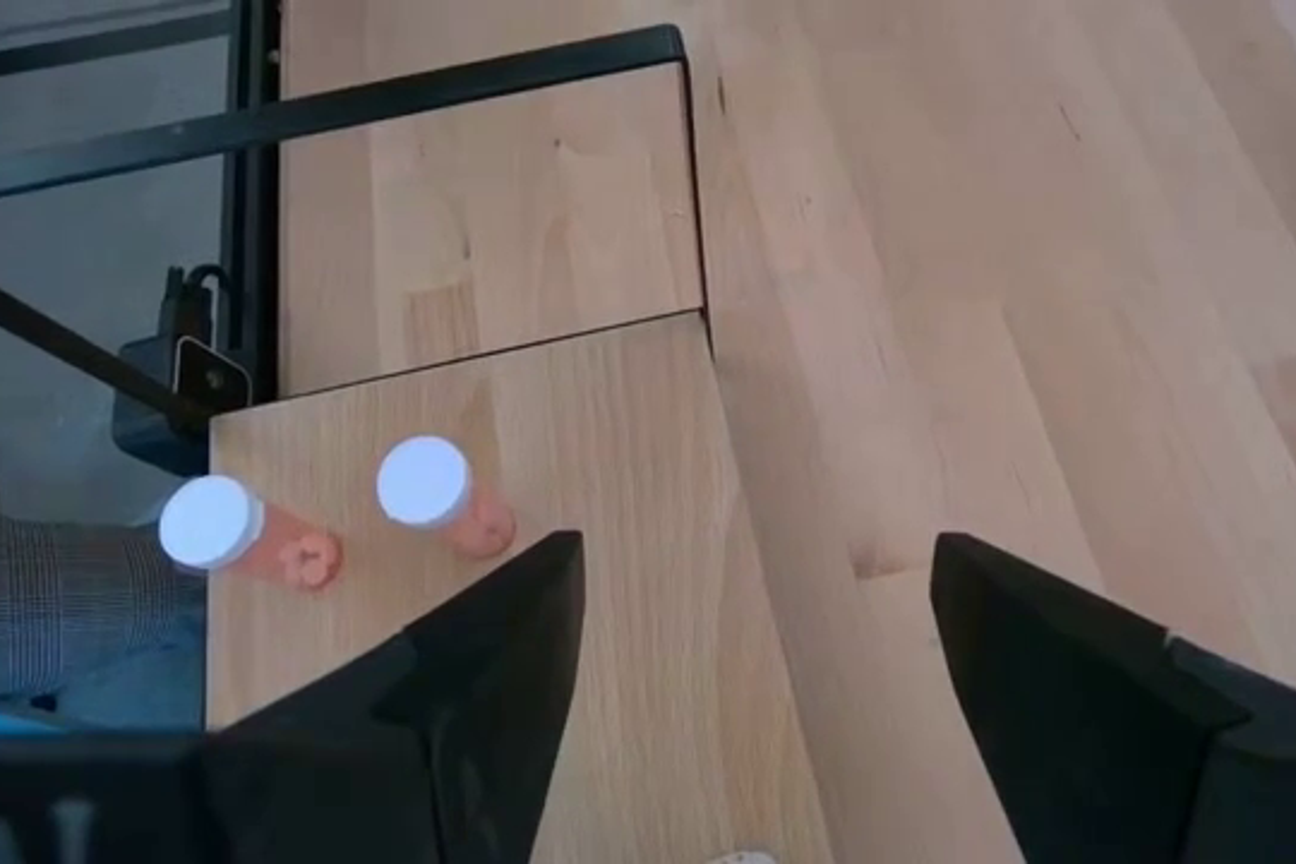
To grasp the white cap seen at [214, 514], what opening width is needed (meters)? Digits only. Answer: 0.027
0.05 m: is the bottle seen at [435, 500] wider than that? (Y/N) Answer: N
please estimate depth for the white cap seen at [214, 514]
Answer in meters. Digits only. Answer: 0.222
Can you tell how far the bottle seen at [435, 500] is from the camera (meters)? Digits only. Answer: 0.221
